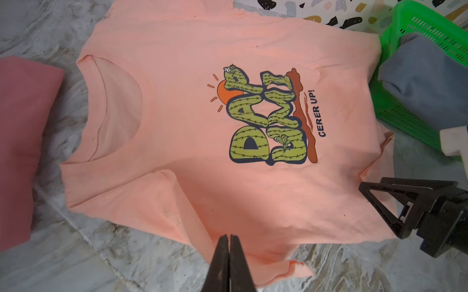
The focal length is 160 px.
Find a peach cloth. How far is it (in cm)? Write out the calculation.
Position in the image: (299, 200)
Edges: (88, 118), (392, 166)
Span in pixels = √((392 − 88)² + (166 − 118)²) = 308 px
Real span ≈ 56.3 cm
Distance from the camera = focal length × real span ÷ span in pixels = 160 × 56.3 ÷ 308 = 29.2 cm
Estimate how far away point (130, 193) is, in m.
0.234
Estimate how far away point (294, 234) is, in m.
0.268
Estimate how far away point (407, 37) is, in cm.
28.5
